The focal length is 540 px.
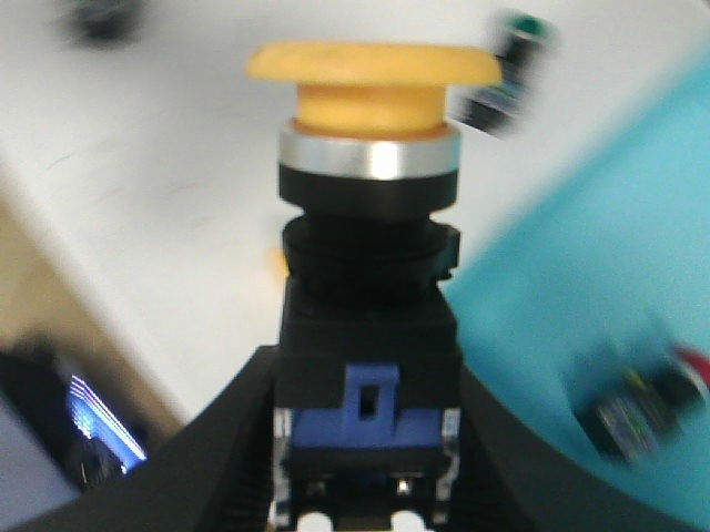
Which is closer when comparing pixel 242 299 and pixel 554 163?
pixel 242 299

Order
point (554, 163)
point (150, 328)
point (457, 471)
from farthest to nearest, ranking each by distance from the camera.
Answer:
point (554, 163), point (150, 328), point (457, 471)

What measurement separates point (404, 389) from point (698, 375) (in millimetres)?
307

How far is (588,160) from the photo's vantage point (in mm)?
385

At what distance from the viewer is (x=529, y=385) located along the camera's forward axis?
33.5cm

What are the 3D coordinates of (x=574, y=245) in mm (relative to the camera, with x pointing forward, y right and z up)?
(363, 147, 5)

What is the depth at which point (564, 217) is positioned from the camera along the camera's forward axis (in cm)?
36.8

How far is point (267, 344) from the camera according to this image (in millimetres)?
326

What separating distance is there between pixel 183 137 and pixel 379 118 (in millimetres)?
300

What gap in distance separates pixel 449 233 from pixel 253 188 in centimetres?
27.0

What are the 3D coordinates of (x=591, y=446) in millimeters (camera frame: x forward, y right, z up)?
(328, 143, -115)

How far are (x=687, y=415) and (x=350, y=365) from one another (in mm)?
338

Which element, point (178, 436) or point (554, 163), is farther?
point (554, 163)

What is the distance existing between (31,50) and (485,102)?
0.296 meters

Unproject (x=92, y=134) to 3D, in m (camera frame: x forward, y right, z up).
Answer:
(0.346, -0.163, 0.074)

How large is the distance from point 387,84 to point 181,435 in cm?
5.8

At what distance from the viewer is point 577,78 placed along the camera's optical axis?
404 millimetres

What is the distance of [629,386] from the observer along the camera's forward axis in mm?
327

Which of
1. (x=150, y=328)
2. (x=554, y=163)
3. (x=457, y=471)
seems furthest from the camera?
(x=554, y=163)

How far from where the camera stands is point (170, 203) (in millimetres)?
342

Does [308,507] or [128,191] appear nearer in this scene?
[308,507]

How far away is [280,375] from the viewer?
0.275 feet

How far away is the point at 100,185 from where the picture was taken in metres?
0.339
